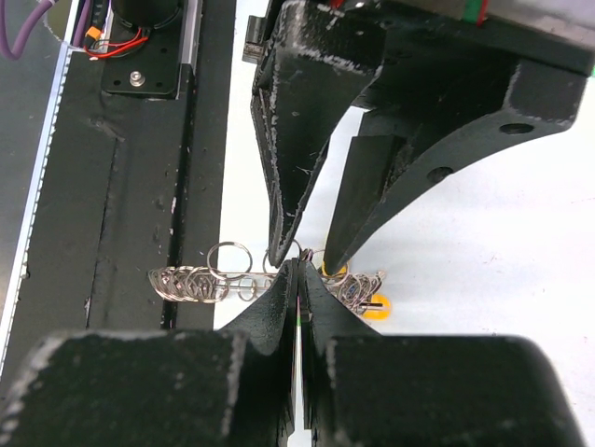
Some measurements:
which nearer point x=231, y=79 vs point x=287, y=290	Point x=287, y=290
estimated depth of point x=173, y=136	350 mm
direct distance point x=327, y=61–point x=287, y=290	62 mm
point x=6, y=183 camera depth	331 mm
